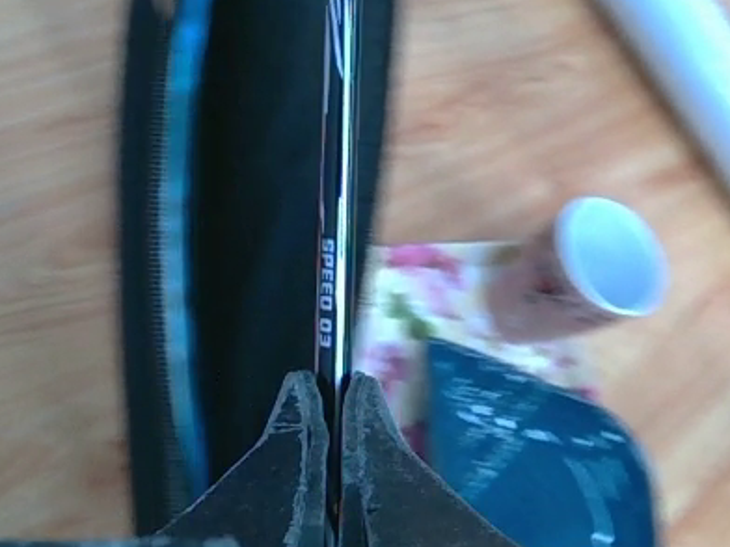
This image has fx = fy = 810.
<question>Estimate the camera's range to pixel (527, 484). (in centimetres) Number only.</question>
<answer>43.7</answer>
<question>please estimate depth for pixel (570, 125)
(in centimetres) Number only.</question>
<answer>59.5</answer>
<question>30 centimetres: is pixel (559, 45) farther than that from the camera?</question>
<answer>Yes.</answer>
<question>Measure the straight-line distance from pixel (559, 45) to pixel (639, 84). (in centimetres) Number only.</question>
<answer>7.8</answer>
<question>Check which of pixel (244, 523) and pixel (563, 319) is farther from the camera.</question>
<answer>pixel (563, 319)</answer>
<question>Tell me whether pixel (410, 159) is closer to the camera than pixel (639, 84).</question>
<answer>Yes.</answer>
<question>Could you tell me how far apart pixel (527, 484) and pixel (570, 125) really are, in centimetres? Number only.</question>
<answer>28.0</answer>
